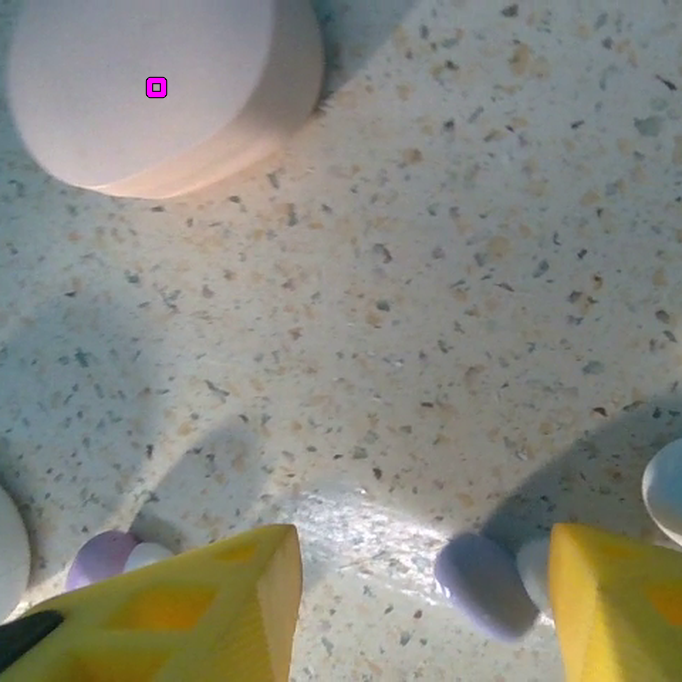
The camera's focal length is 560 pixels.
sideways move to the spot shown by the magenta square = Left 46 mm
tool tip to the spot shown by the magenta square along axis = 36 mm
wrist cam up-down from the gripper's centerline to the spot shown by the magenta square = Up 70 mm
